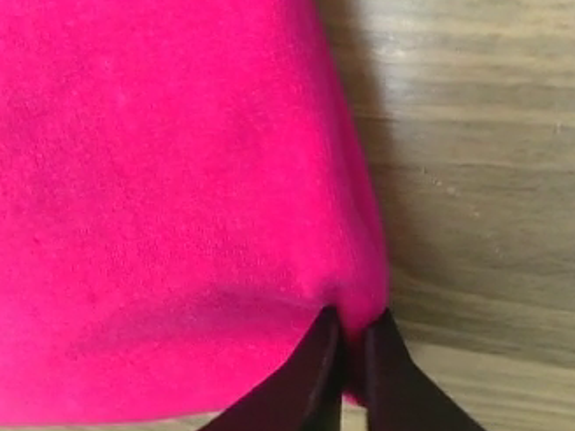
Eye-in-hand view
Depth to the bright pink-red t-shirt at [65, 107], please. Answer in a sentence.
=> The z-distance from the camera to the bright pink-red t-shirt at [65, 107] is 0.142 m.
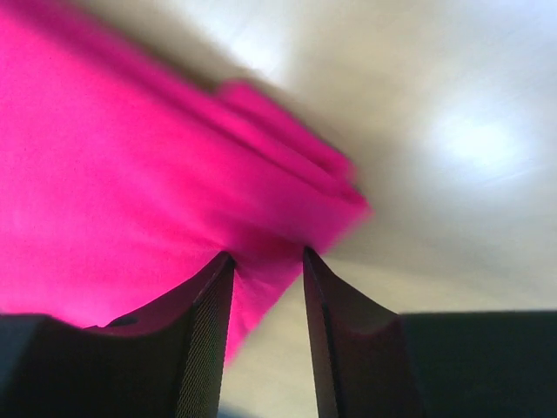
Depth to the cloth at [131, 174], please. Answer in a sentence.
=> The z-distance from the camera to the cloth at [131, 174] is 0.134 m.
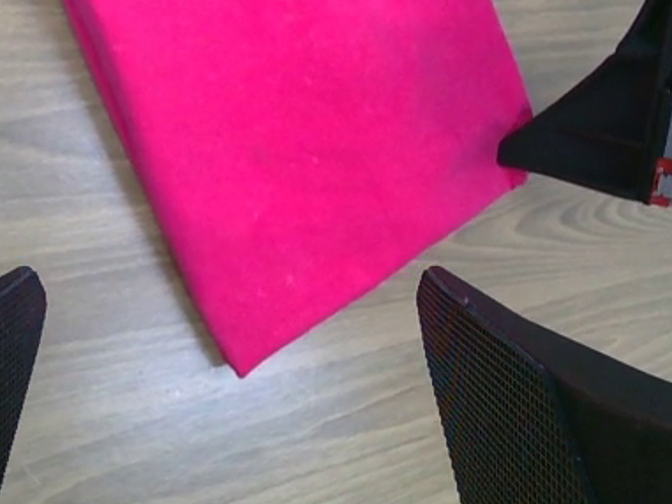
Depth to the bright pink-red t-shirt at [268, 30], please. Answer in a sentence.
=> The z-distance from the camera to the bright pink-red t-shirt at [268, 30] is 0.284 m.
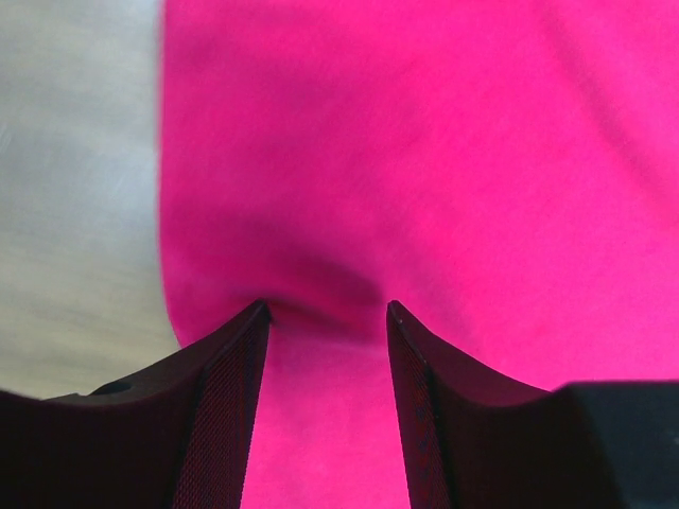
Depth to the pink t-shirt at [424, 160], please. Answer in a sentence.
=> The z-distance from the camera to the pink t-shirt at [424, 160] is 0.133 m.
